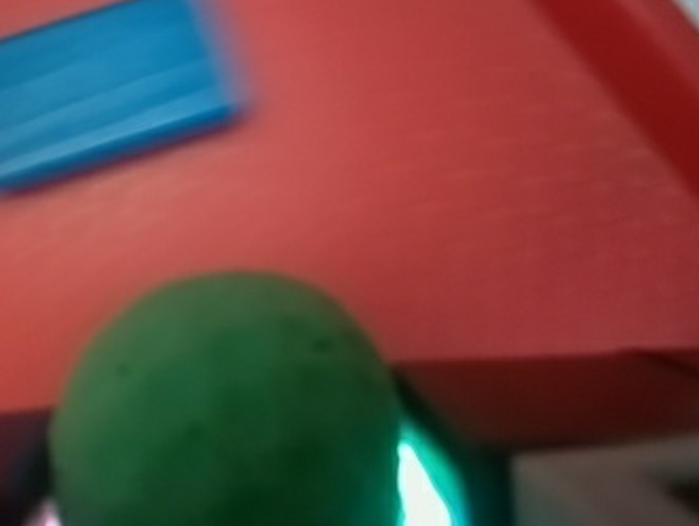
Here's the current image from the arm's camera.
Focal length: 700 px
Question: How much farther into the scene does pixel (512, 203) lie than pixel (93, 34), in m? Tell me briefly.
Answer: Roughly 0.033 m farther from the camera.

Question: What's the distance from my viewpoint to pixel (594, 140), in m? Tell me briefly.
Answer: I'd estimate 0.166 m.

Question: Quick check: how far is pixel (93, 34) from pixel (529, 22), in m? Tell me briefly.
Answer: Roughly 0.097 m.

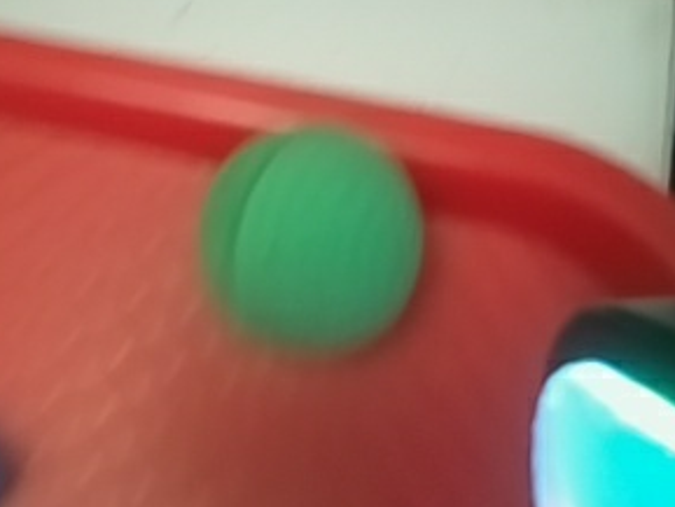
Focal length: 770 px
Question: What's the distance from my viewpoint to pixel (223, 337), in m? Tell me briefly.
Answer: I'd estimate 0.160 m.

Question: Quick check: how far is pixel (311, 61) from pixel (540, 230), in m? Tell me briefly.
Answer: Roughly 0.062 m.

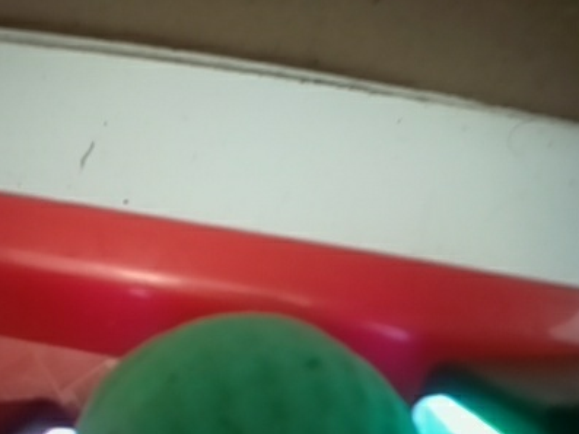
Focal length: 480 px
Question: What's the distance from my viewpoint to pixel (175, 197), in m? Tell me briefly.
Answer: I'd estimate 0.083 m.

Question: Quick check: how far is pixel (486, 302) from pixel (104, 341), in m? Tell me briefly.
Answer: Roughly 0.053 m.

